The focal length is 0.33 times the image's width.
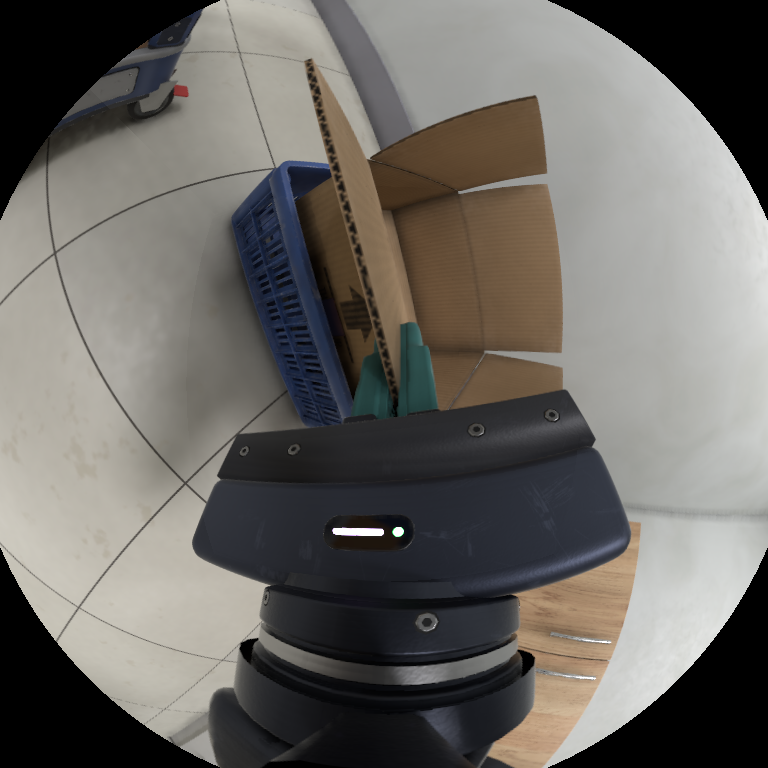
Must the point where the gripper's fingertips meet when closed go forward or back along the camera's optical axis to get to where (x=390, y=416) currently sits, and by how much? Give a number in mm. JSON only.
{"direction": "back", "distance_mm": 56}

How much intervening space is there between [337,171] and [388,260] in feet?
0.29

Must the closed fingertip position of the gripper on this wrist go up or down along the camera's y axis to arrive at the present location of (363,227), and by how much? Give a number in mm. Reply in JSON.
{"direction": "up", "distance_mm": 30}

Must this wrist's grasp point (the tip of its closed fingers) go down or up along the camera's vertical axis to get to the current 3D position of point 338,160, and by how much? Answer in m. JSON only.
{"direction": "up", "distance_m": 0.045}

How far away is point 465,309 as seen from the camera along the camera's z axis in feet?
1.42

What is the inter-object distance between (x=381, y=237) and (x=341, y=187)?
0.07 m

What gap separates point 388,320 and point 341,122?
3.87 inches

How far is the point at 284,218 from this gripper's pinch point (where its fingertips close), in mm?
206

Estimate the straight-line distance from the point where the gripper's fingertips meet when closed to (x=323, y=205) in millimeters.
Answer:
185

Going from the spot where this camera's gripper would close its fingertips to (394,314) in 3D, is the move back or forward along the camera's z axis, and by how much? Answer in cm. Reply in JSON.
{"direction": "back", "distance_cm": 2.6}

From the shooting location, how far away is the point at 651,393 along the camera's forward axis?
0.45 meters

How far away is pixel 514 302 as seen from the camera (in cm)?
37.7

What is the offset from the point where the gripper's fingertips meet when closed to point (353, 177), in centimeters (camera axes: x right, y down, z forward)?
(-2.2, -5.5, -7.4)

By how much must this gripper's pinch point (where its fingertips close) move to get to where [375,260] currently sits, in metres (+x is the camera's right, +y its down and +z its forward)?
(-0.013, -0.023, -0.056)

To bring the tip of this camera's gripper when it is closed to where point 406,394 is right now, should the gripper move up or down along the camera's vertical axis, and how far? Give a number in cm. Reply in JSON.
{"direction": "down", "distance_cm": 3.1}

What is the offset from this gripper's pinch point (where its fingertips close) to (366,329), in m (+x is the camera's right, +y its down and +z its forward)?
(-0.029, -0.032, 0.118)

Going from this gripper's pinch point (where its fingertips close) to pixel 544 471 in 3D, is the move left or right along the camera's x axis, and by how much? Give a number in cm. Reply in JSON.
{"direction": "right", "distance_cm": 2.4}

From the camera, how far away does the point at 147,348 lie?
9.06 inches

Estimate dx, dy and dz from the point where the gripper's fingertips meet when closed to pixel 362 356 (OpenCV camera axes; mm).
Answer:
(-35, -5, 144)

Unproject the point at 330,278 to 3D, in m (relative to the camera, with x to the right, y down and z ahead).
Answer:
(-0.060, -0.118, 0.259)
